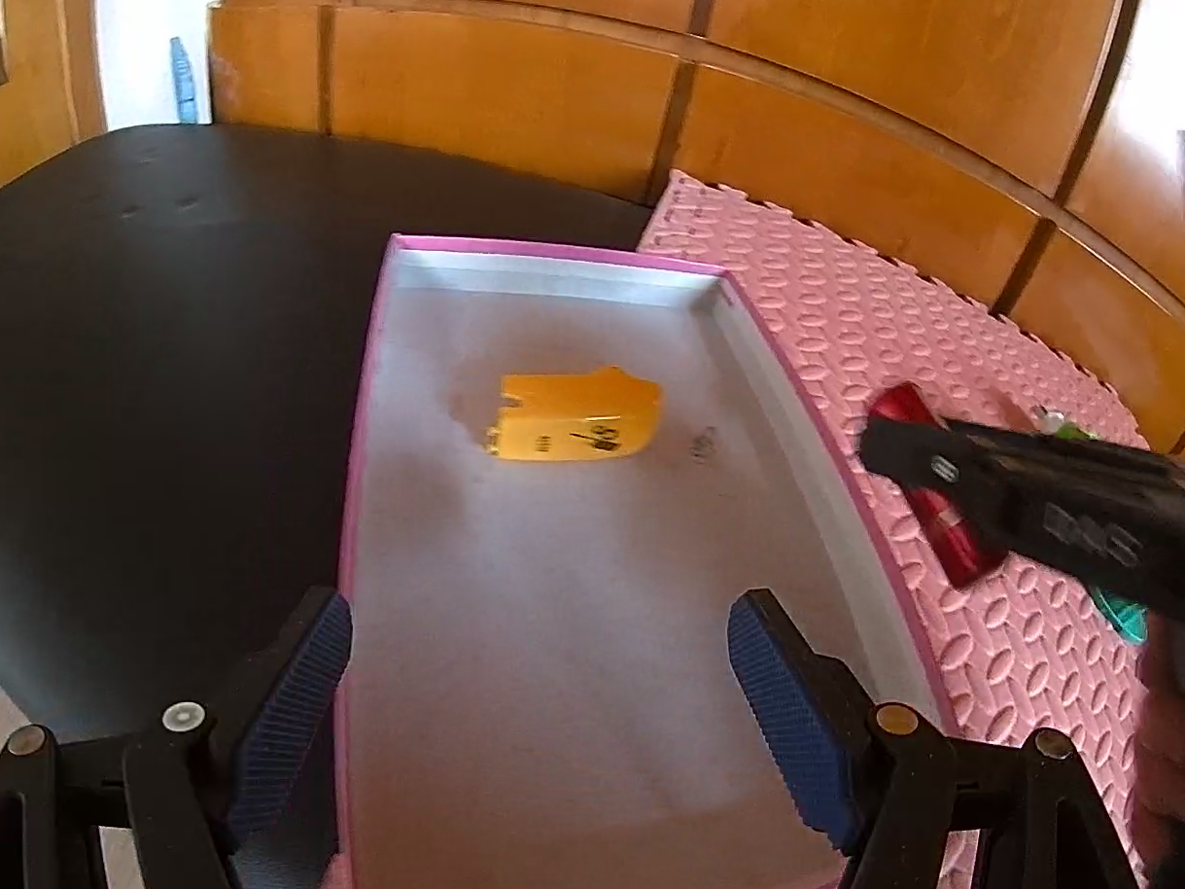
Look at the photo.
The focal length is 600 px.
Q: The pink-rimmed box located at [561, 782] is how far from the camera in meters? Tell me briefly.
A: It's 0.153 m away.
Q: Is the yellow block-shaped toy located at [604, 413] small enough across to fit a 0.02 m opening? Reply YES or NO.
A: NO
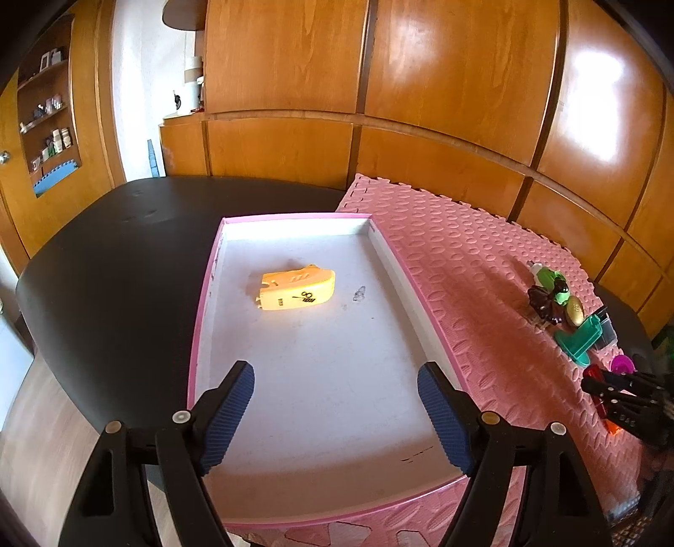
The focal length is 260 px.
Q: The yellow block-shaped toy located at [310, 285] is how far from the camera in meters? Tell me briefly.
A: It's 0.222 m away.
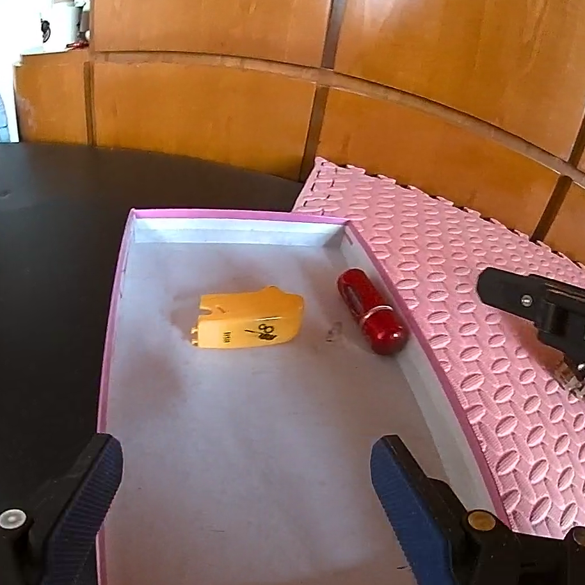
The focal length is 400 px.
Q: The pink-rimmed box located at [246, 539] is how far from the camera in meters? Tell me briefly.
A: It's 0.165 m away.
